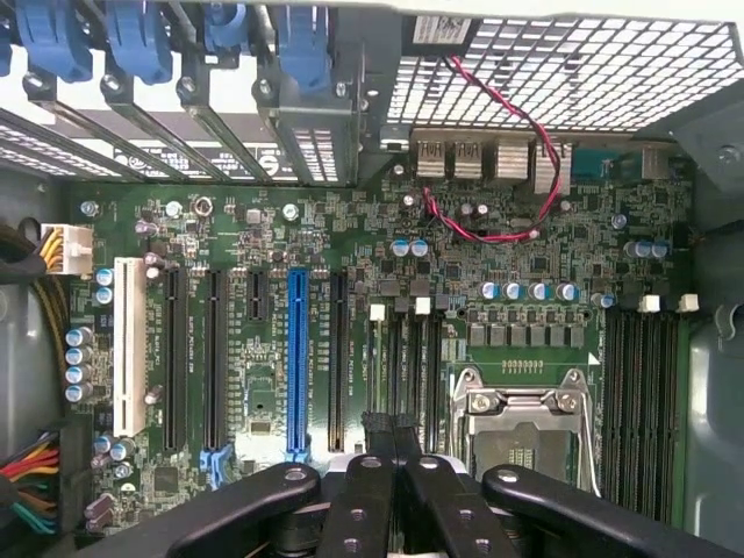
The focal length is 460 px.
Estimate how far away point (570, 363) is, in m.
0.239
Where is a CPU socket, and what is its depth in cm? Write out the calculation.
Location: (521, 409)
Opposite edges: (452, 429), (593, 432)
Size in the image = √((593 - 452)² + (432 - 429)²) = 141 px
Physical size ≈ 7.4 cm
Distance from the camera = focal length · physical size / size in the image = 460 · 7.4 / 141 = 24.1 cm
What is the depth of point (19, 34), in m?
0.109
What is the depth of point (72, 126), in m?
0.145
